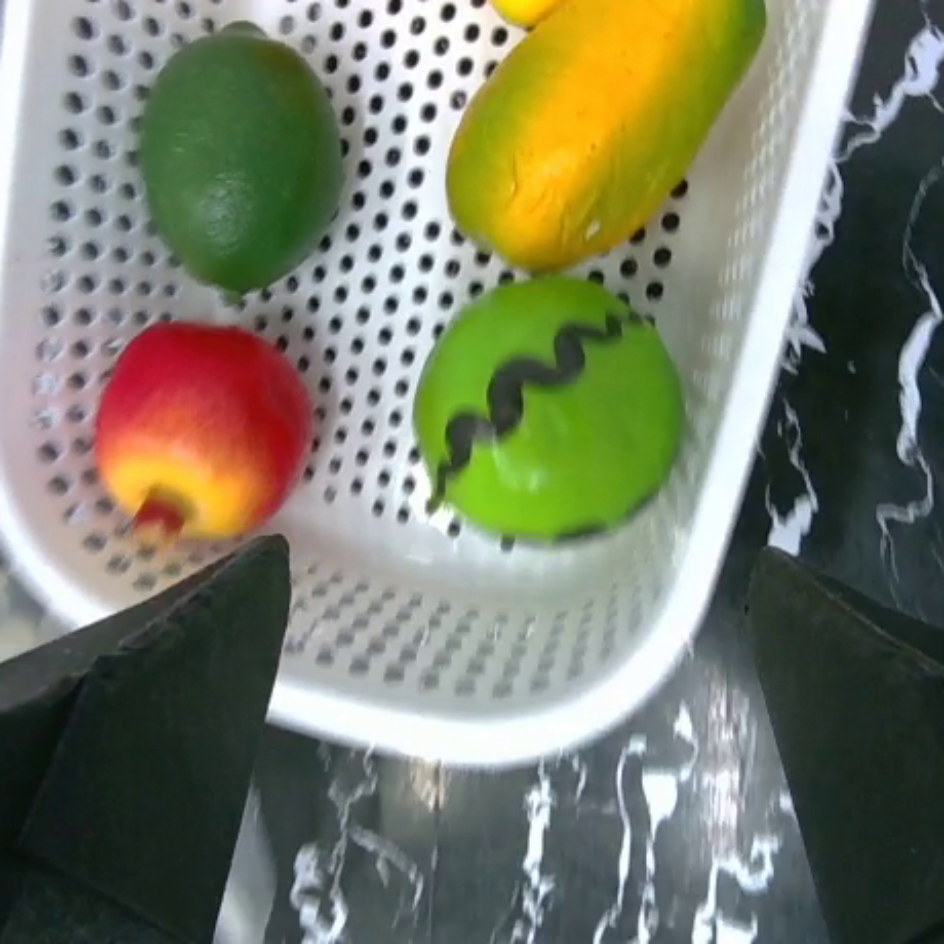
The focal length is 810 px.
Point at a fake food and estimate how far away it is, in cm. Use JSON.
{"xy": [548, 405], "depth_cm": 21.6}
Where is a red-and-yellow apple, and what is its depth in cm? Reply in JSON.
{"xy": [198, 427], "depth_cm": 25.2}
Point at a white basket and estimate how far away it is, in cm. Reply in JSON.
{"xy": [473, 680], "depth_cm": 24.6}
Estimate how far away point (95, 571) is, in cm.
26.3
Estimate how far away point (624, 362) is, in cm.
22.3
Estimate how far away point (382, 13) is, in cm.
29.6
